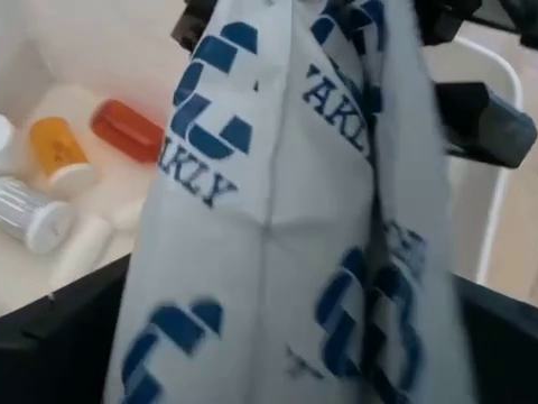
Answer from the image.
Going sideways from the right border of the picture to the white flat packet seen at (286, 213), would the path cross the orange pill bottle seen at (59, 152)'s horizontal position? No
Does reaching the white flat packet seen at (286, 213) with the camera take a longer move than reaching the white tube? No
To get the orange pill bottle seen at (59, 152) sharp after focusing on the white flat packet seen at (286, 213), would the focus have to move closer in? No
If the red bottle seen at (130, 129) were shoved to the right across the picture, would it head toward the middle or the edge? The middle
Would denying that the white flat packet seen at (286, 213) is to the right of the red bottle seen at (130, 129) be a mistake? Yes
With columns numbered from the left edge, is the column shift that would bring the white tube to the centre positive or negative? Positive
